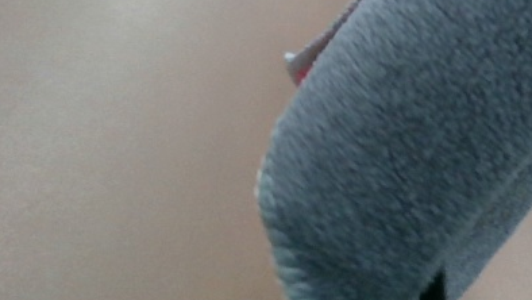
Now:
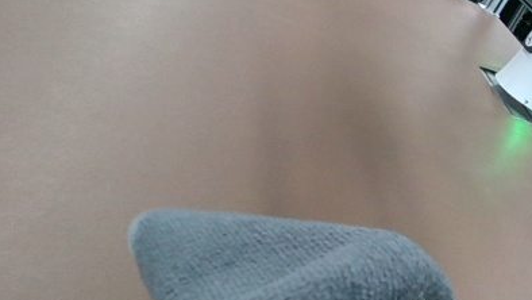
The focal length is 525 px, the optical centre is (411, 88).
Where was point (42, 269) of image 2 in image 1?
[23, 265]
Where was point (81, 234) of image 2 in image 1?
[67, 227]
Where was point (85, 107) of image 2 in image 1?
[75, 92]
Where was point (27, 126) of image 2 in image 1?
[13, 112]
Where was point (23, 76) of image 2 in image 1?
[10, 59]
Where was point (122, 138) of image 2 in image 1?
[113, 126]
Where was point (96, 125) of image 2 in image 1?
[86, 111]
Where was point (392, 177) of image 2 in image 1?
hidden
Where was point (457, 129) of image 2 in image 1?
hidden
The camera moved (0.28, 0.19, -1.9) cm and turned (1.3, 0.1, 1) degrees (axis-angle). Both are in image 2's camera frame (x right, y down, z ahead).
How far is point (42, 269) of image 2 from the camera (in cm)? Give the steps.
In image 1: (23, 265)
Lens distortion: small
Corrected for the turn = (23, 265) rotated by (-1.3, -0.1, -1) degrees = (22, 285)
Disparity in x = 22 - 42 = -20 px
Pixels from centre = 22 - 411 = -389 px
Depth = (focal length * move right - pixels from centre * move ahead) / disparity = (525 * 0.28 - (-389) * (-1.9)) / (-20) = (147 - 739.1) / (-20) = -592.1 / (-20) = 29.6 cm
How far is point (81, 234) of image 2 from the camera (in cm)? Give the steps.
In image 1: (67, 227)
Lens distortion: small
Corrected for the turn = (67, 227) rotated by (-1.3, -0.1, -1) degrees = (66, 246)
Disparity in x = 66 - 81 = -15 px
Pixels from centre = 66 - 411 = -345 px
Depth = (focal length * move right - pixels from centre * move ahead) / disparity = (525 * 0.28 - (-345) * (-1.9)) / (-15) = (147 - 655.5) / (-15) = -508.5 / (-15) = 33.9 cm
